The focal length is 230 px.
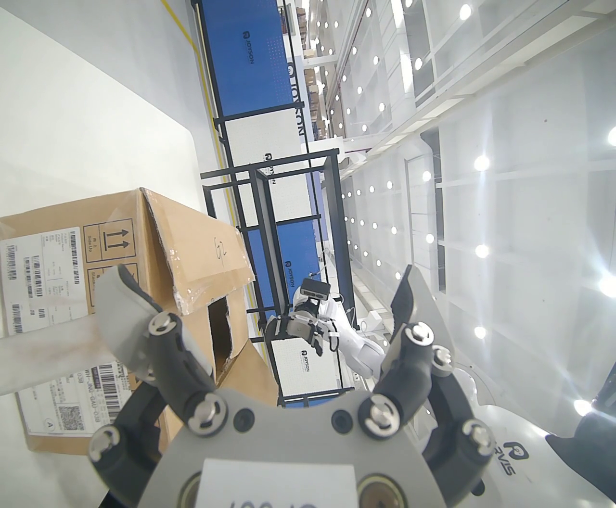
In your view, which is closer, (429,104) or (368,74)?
(429,104)

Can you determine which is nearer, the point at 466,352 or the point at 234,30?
the point at 234,30

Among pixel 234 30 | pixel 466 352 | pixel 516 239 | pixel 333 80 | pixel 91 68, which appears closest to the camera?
pixel 91 68

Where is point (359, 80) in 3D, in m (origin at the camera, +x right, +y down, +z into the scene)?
(1.643, -4.465, 5.596)

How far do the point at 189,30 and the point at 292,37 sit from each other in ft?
3.924

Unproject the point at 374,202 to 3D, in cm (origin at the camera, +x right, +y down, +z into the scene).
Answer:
(228.6, -159.7, 652.5)

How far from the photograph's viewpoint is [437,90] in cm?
415.5

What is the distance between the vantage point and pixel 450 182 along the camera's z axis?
452.8 centimetres

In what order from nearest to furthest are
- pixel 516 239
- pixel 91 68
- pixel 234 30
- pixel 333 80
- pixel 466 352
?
pixel 91 68 → pixel 234 30 → pixel 516 239 → pixel 466 352 → pixel 333 80

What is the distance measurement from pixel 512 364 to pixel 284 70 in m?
6.015

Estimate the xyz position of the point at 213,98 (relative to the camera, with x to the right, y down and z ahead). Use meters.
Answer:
(-1.014, -2.021, 2.829)

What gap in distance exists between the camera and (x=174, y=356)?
0.239ft

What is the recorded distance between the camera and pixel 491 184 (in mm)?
3883

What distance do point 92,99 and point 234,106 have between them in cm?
303.5

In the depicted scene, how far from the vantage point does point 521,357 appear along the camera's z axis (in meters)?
3.768

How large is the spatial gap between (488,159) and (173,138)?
515.1cm

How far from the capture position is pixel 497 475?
0.292 meters

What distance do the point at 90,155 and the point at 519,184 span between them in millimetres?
5174

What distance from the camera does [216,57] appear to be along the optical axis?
2.697m

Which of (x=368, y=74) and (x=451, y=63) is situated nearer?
(x=451, y=63)

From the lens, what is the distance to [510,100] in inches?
132.34

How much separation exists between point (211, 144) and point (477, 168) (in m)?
4.534

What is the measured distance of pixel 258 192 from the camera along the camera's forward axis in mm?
960
